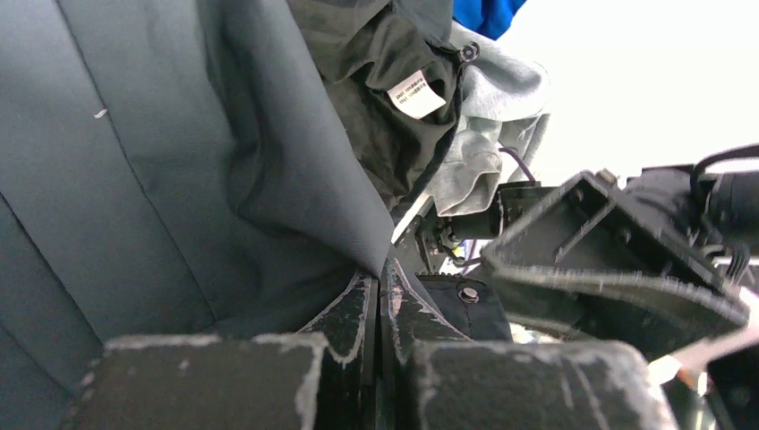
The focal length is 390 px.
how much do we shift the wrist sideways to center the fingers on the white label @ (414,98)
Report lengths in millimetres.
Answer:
Right 29 mm
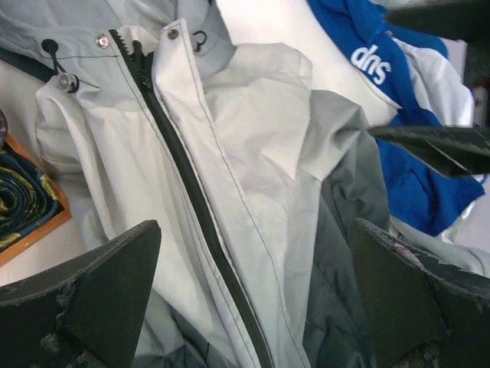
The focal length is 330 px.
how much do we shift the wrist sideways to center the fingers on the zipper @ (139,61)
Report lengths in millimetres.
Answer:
Left 115 mm
